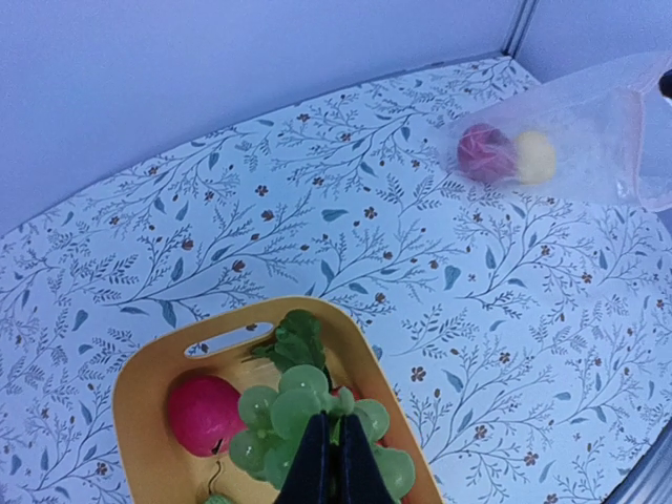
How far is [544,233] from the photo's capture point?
43.4cm

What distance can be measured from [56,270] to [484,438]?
0.575 metres

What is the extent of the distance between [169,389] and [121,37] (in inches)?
15.50

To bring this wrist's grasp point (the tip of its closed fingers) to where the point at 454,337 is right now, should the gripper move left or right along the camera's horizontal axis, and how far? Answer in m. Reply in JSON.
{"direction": "right", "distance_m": 0.133}

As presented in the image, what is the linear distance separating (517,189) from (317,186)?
10.41 inches

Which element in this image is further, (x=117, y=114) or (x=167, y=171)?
(x=167, y=171)

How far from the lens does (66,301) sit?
1.231 ft

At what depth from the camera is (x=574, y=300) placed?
0.390 m

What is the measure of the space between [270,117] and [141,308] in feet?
1.088

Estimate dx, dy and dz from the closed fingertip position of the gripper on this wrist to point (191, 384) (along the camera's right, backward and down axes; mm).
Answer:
(-123, -187, 68)

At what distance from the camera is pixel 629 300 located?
0.388 m

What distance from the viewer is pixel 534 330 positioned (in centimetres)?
37.3

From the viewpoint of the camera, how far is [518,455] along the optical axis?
308mm

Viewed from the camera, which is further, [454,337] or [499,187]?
[499,187]

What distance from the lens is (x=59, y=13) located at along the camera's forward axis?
0.830ft

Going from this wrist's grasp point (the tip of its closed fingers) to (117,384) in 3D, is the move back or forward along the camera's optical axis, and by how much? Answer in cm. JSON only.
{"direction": "forward", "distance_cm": 13.5}

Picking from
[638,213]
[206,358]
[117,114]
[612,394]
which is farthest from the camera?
[638,213]

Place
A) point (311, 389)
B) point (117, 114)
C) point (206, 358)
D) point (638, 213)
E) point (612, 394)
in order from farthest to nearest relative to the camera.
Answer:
point (638, 213) → point (117, 114) → point (612, 394) → point (206, 358) → point (311, 389)

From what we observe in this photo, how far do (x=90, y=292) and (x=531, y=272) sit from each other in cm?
56.2

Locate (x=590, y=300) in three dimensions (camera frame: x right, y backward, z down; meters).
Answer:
(0.344, -0.390, 0.071)

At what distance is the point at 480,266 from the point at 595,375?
212 millimetres

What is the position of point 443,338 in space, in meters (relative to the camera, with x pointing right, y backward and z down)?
(0.121, -0.370, 0.099)

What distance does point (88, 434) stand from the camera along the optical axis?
11.98 inches

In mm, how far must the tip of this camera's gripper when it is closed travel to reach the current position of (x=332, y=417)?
4

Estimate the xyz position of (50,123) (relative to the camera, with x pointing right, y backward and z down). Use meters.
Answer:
(-0.368, -0.349, -0.162)

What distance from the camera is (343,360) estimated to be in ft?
1.052
